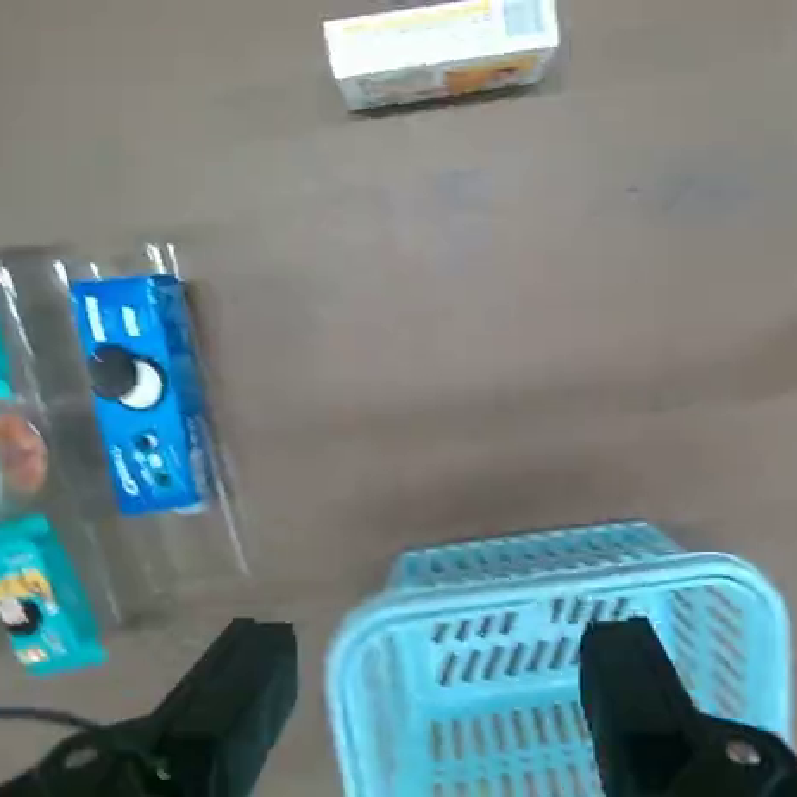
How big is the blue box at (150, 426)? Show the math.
True size ~ 17.4 cm
Opposite edges: (125, 279), (165, 510)
Size in the image = sqrt((165 - 125)**2 + (510 - 279)**2) = 234 px
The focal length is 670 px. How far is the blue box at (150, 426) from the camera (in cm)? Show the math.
Distance = focal length * true size / size in the image = 670 * 17.4 / 234 = 49.8 cm
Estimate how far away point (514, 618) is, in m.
0.641
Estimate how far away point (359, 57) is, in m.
0.447
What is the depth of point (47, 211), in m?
0.537
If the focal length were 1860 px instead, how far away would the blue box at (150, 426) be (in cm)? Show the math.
Distance = focal length * true size / size in the image = 1860 * 17.4 / 234 = 138.3 cm
